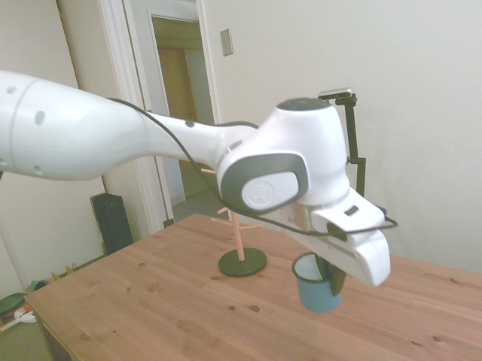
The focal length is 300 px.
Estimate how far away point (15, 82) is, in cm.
30.1
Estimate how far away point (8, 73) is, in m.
0.31
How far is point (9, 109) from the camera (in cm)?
28.9
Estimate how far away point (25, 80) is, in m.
0.31
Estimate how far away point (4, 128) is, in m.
0.29
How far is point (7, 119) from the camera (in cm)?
28.8
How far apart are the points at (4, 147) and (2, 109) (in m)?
0.04
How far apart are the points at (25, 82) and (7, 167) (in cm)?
9.1
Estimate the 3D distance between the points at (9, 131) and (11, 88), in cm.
4.4
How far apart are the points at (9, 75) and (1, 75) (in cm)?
0.7
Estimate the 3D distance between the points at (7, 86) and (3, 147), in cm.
6.1
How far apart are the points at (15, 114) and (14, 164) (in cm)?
5.4
